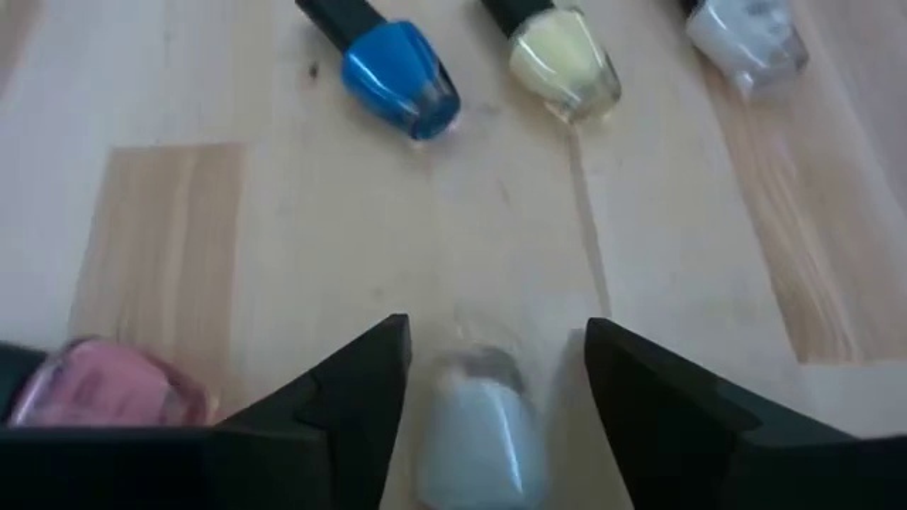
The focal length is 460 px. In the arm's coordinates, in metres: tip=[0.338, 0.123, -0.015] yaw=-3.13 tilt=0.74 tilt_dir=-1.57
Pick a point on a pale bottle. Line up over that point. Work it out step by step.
Pale bottle: pixel (482, 417)
Where the gripper would land: (496, 339)
Gap right in the picture ≈ -0.004 m
Gap up in the picture ≈ -0.019 m
Picture right, in the arm's axes = (cos(yaw), sin(yaw)) = (cos(-3.13), sin(-3.13)) = (-1.000, -0.012)
Picture up, in the arm's axes = (-sin(yaw), cos(yaw)) = (0.012, -1.000)
Move = gap right · picture right + gap up · picture up = -0.004 · (-1.000, -0.012) + (-0.019) · (0.012, -1.000) = (0.004, 0.019) m
Target = tip + move = (0.338, 0.123) + (0.004, 0.019) = (0.342, 0.142) m
Distance to move = √(0.004² + 0.019²) = 0.019 m
Lined up already (within 0.02 m)? 0.019 < 0.02, so yes
